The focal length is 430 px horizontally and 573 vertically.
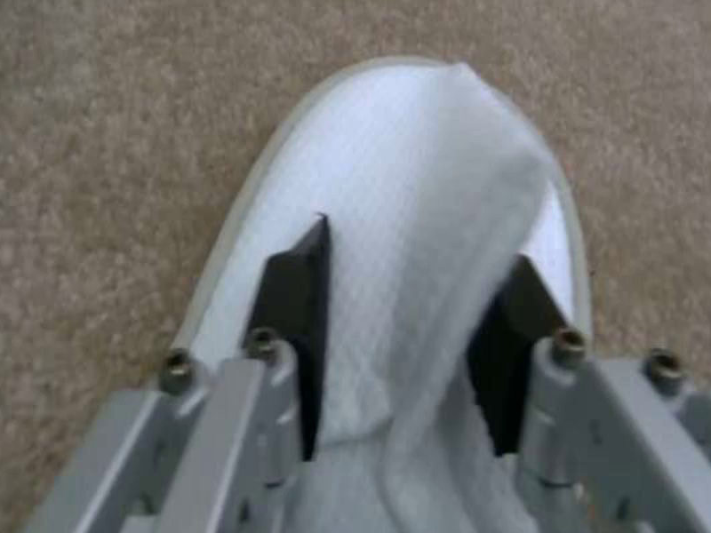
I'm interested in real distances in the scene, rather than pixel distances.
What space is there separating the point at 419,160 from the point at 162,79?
0.114m

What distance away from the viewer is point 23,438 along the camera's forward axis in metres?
0.102

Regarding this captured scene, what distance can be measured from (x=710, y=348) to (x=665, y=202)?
6.5 cm

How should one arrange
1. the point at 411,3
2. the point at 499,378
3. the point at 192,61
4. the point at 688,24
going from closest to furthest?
the point at 499,378 → the point at 192,61 → the point at 411,3 → the point at 688,24

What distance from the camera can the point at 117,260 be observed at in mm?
132

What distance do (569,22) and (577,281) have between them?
0.202 meters

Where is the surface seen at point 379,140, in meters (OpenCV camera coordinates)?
(0.009, -0.034, 0.155)

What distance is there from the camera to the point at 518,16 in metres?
0.282

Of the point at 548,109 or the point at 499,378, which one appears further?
the point at 548,109

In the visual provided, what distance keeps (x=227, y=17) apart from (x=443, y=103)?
0.405ft

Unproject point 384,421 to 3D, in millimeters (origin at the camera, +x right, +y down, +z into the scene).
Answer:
(7, 30, 112)

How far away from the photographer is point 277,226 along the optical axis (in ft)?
0.461

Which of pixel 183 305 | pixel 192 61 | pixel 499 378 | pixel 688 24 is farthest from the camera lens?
pixel 688 24

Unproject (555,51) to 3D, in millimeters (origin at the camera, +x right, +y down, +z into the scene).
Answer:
(124, -101, 265)

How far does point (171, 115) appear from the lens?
6.69 inches

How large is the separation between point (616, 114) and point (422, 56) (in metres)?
0.111

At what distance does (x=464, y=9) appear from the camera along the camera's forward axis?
0.272 metres

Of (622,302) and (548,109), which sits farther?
(548,109)

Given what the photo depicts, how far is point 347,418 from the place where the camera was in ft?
0.369

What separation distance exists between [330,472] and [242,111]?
12.1 cm

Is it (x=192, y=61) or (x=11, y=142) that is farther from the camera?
(x=192, y=61)

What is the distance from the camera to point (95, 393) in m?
0.111

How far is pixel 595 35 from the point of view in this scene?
0.290 metres
